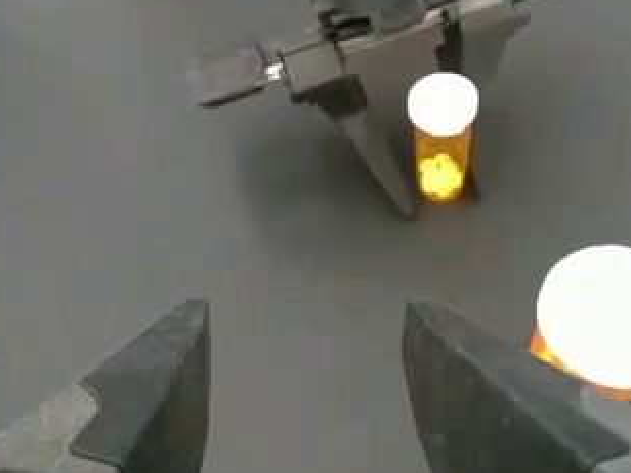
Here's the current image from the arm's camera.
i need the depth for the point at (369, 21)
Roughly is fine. Maybe 27 cm.
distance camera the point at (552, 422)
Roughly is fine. About 7 cm from the camera.
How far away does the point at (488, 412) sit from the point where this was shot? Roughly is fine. About 8 cm.
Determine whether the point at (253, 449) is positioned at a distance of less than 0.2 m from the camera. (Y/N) N
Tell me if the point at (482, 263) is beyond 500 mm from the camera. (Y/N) N
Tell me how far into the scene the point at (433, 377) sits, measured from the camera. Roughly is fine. 9 cm.
